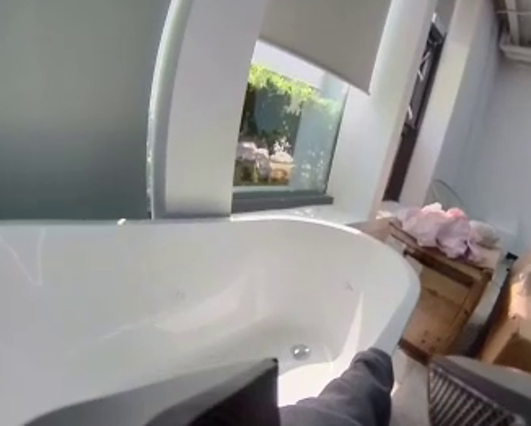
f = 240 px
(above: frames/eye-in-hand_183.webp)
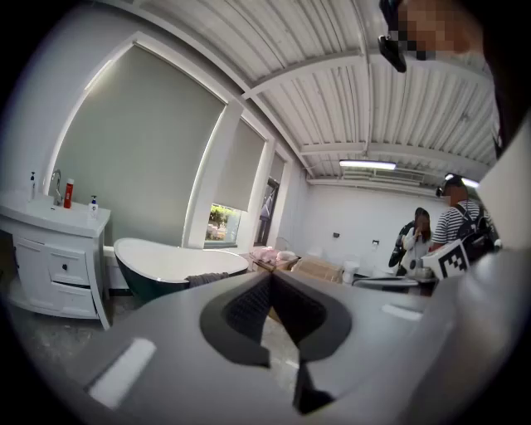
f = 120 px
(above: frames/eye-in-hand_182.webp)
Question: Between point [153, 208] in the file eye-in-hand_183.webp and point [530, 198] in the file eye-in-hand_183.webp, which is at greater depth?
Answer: point [530, 198] in the file eye-in-hand_183.webp

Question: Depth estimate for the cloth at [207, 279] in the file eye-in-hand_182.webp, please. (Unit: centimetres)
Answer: around 74.2 centimetres

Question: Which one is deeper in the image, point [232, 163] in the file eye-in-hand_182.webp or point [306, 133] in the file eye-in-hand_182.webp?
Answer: point [306, 133] in the file eye-in-hand_182.webp

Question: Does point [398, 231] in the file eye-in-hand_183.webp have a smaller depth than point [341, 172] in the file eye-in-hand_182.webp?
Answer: yes

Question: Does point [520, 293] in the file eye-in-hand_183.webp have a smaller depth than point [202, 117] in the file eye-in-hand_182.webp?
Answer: yes

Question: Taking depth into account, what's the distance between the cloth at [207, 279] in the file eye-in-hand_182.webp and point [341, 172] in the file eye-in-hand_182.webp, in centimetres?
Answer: around 400.6 centimetres

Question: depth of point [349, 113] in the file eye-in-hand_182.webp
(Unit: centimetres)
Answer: around 142.2 centimetres

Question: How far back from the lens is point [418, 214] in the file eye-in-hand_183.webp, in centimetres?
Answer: around 86.3 centimetres

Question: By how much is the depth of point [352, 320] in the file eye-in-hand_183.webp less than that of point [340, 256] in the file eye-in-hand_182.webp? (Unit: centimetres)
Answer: 241.4 centimetres

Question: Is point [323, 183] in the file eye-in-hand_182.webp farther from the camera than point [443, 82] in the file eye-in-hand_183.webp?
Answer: yes

